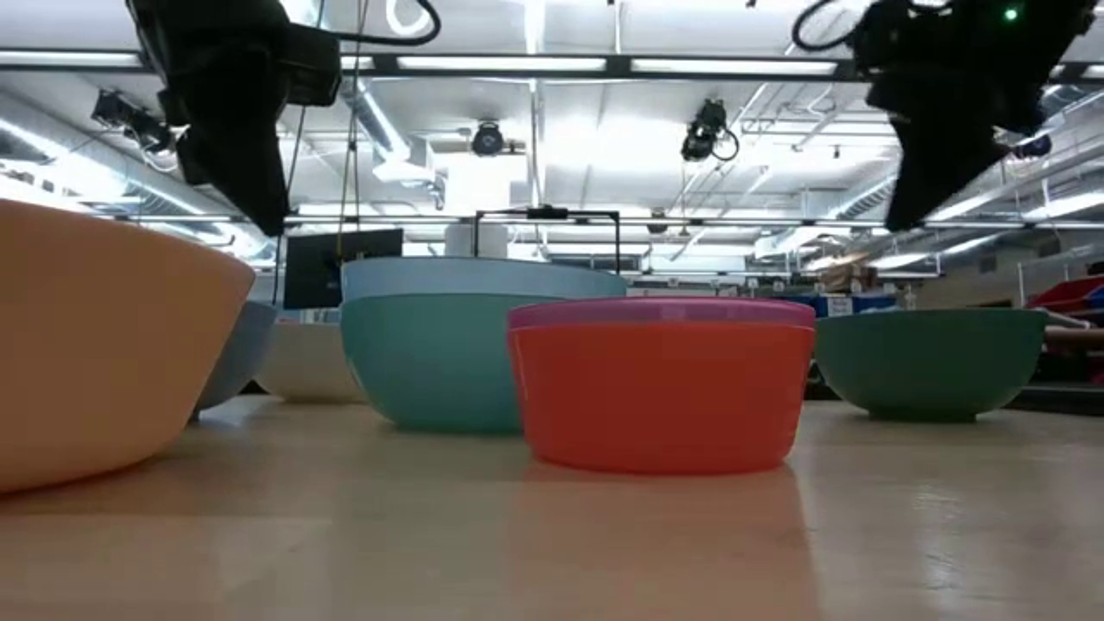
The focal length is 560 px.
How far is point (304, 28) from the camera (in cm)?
37.9
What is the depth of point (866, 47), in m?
0.356
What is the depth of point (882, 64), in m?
0.367
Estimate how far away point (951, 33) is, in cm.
33.5
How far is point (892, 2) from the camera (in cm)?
34.1
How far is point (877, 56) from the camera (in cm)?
36.9
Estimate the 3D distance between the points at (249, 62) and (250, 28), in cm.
4.2
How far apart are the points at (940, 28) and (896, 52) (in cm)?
2.5
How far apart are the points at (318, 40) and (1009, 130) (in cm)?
49.8
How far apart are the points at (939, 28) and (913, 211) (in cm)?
11.1
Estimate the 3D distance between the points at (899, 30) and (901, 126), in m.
0.057
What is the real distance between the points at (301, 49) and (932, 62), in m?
0.401
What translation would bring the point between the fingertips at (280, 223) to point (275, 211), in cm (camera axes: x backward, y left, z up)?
2.1, -0.7, 0.4
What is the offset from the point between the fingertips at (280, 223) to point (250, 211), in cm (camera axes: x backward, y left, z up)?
-0.9, 2.4, 1.0
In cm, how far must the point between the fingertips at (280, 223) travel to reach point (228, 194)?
4.4
